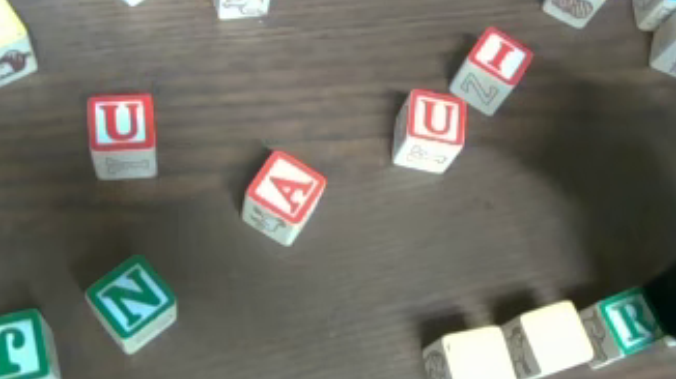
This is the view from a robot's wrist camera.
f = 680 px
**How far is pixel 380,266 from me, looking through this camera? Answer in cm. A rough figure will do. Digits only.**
34

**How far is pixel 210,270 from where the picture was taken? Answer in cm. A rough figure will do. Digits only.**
32

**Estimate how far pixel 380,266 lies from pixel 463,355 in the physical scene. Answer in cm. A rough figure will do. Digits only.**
7

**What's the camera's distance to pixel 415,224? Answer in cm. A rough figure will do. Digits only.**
36

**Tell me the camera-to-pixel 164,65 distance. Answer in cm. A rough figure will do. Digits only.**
37

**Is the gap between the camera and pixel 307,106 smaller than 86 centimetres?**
yes

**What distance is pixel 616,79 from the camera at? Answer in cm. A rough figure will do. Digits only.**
44

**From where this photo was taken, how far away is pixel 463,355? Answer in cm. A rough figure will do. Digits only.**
30

